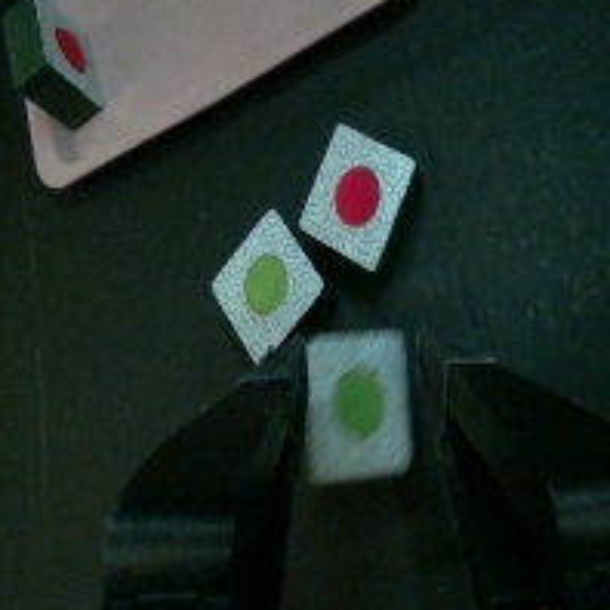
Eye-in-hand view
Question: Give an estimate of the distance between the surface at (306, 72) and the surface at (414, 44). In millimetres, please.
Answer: ~52 mm

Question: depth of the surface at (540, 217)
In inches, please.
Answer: ~7.3 in

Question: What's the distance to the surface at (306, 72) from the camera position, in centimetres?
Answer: ~23.2 cm

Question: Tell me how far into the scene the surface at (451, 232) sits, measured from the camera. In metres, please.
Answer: ~0.196 m

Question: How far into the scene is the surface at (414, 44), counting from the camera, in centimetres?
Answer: ~21.6 cm

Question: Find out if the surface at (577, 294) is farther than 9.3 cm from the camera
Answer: yep

